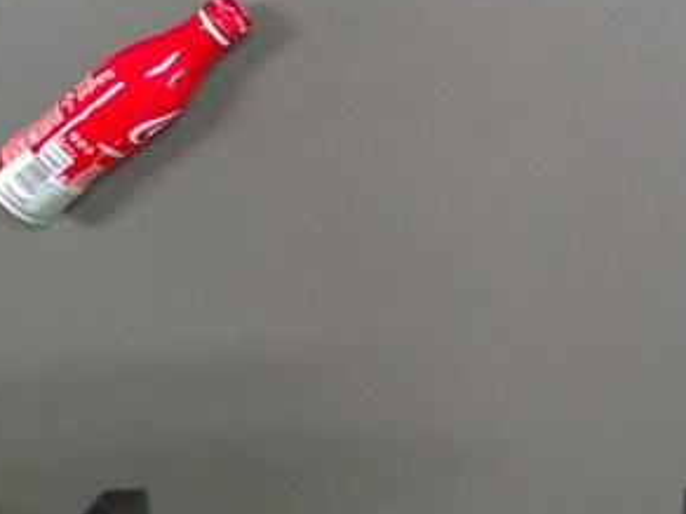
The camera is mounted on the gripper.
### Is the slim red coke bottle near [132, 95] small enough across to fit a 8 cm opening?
Yep.

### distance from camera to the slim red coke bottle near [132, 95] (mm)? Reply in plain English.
The slim red coke bottle near [132, 95] has a depth from the camera of 531 mm.

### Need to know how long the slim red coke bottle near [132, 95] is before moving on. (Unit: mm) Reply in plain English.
The longest visible dimension of the slim red coke bottle near [132, 95] is 188 mm.

